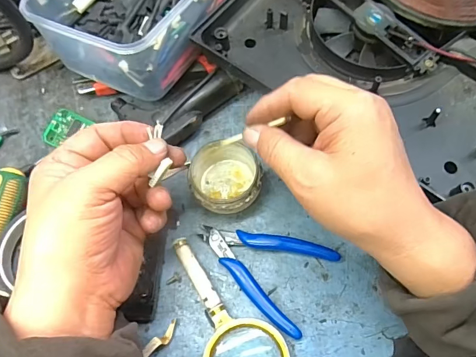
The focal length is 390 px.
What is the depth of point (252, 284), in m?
0.331
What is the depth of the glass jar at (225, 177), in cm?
34.4
